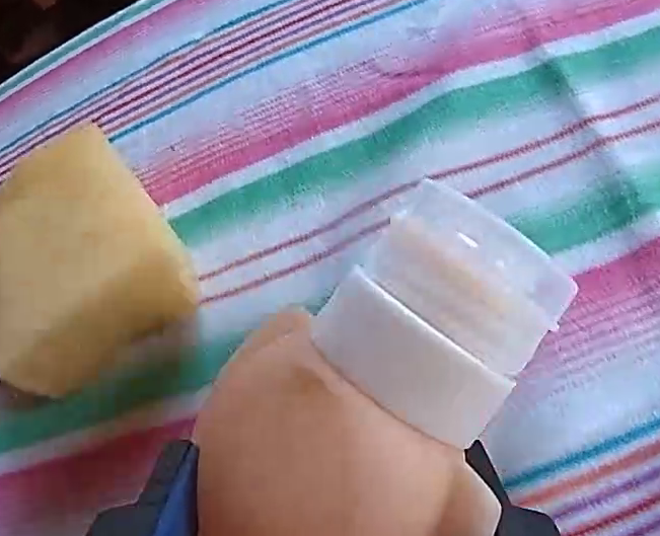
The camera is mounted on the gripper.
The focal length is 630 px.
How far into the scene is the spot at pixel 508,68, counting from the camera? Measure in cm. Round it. Around 17 cm
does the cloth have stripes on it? yes, it's covered in colourful stripes.
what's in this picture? a peach bottle with a clear cap between a gripper's jaws, with a yellow sponge-like block nearby on a striped cloth.
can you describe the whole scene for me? a gripper's dark jaws are at the bottom edge, around a peach-coloured bottle with a white collar and a clear cap. a yellow, blocky sponge-like object sits off to the left. everything is over a striped cloth in pink, green, white, blue and other colours.
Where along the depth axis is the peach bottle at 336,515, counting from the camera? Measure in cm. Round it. Around 9 cm
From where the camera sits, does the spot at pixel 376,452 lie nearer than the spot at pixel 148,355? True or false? True
